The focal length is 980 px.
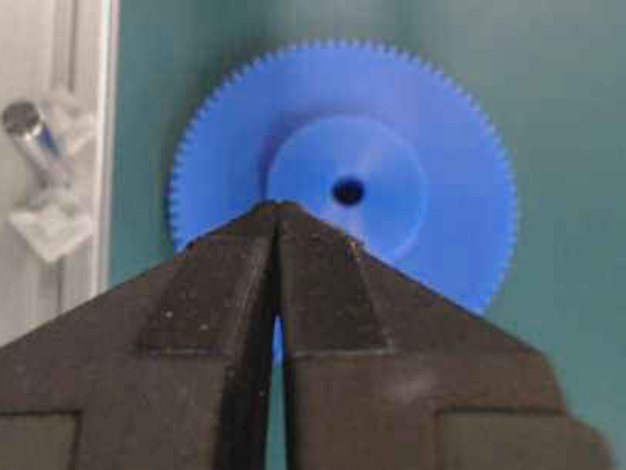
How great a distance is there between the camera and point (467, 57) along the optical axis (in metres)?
0.369

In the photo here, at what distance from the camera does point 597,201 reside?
35.3cm

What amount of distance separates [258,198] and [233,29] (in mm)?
76

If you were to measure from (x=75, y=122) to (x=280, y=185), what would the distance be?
0.236ft

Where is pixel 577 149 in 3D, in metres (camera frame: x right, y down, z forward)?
(0.097, -0.031, 0.359)

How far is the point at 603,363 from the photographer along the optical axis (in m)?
0.336

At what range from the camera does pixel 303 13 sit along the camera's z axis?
1.217 feet

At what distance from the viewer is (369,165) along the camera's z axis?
1.078 feet

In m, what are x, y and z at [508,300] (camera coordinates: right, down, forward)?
(0.068, 0.022, 0.340)

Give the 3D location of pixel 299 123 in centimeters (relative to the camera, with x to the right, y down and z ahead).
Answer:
(-0.4, -3.8, 33.5)

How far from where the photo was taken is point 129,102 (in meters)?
0.357

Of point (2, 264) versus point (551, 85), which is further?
point (551, 85)

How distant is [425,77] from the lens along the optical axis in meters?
0.344

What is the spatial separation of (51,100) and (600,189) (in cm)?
19.7

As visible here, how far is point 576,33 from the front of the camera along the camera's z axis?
14.80 inches

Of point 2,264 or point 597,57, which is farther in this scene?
point 597,57

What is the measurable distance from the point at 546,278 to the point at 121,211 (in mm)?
151

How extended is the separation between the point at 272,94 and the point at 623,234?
0.135m

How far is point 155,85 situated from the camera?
1.179ft
